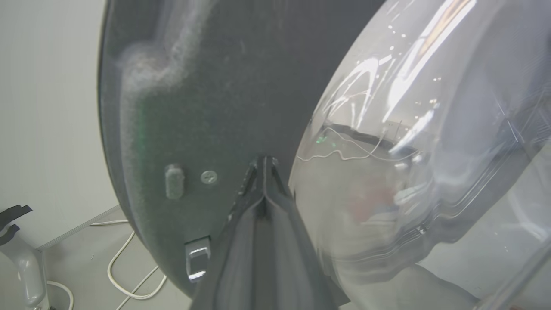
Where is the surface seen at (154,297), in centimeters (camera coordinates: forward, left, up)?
(53.4, 30.8, -38.7)

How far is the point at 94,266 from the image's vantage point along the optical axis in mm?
592

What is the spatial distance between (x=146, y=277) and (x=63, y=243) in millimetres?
334

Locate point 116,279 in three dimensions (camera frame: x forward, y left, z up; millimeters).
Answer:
(565, 432, -361)

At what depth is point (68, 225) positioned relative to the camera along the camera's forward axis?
61.3cm

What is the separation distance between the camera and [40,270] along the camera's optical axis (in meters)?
0.538

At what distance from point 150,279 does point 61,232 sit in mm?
317

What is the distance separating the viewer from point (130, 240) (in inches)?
26.23

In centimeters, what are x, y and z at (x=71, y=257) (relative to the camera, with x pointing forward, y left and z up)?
(61.0, 61.1, -32.9)

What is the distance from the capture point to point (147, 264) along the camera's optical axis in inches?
23.92

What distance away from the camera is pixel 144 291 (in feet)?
1.787

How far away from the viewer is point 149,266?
1.974 feet

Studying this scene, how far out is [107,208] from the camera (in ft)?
2.230

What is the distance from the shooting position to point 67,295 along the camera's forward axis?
51.7 centimetres

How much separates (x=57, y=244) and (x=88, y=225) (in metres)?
0.108
